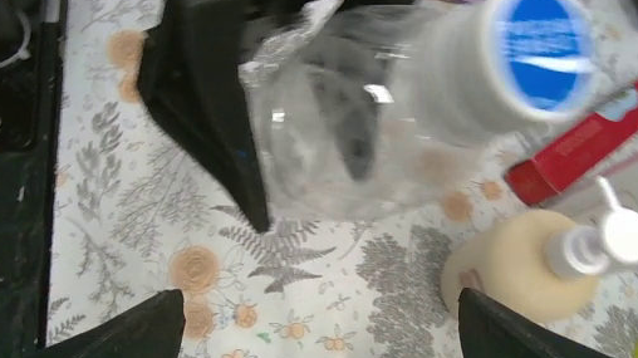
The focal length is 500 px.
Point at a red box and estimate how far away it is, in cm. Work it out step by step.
Location: (543, 176)
Opposite edges: (590, 115), (614, 150)
Apparent size = √((614 - 590)² + (150 - 115)²) = 42 px
Real size ≈ 3.7 cm
Depth = focal length × real size / apparent size = 500 × 3.7 / 42 = 44.0 cm
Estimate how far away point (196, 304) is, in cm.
40.3
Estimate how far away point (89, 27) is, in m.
0.450
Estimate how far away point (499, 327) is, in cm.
11.3
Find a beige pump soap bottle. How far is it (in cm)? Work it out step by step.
Location: (540, 263)
Opposite edges: (523, 214), (573, 314)
Apparent size = √((573 - 523)² + (314 - 214)²) = 112 px
Real size ≈ 7.2 cm
Depth = focal length × real size / apparent size = 500 × 7.2 / 112 = 32.1 cm
